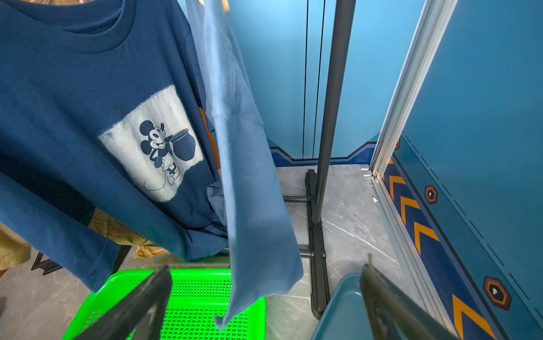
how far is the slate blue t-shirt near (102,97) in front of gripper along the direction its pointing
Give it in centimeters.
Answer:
23.4 centimeters forward.
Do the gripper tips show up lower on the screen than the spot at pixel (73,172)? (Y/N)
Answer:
Y.
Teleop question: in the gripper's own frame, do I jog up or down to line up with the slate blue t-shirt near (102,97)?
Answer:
Up.
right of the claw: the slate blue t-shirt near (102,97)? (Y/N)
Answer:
N
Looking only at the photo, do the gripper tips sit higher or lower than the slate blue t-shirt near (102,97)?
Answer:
Lower.
